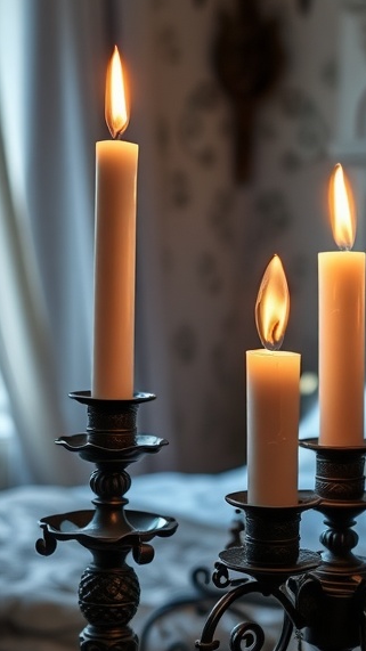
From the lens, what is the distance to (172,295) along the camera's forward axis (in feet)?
14.3

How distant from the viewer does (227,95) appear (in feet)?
14.9

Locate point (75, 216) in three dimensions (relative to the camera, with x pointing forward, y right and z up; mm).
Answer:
(3765, -333, 339)

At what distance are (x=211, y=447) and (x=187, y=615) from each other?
2.59m

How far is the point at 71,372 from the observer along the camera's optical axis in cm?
376

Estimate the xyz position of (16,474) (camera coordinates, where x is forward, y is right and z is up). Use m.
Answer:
(3.75, -0.52, -0.47)

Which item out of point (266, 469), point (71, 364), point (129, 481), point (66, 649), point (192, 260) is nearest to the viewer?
point (266, 469)

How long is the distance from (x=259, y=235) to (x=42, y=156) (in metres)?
1.23

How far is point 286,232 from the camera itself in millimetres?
4567

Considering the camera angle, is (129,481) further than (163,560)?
No

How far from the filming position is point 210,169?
14.8 feet

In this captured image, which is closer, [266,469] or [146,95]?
[266,469]

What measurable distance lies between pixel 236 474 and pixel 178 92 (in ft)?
5.52

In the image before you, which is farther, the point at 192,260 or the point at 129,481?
the point at 192,260

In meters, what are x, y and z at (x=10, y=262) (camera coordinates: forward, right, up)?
(3.57, -0.51, 0.18)

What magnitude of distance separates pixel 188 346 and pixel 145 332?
0.48 metres

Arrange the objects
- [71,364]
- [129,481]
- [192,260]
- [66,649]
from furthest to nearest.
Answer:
1. [192,260]
2. [71,364]
3. [66,649]
4. [129,481]

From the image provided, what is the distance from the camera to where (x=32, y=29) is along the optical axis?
3640 millimetres

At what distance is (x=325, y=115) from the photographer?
4433 millimetres

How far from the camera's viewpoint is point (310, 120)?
14.7ft

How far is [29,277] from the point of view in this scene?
365 cm

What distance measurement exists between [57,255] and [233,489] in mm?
1111

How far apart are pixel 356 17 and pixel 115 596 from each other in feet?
10.9
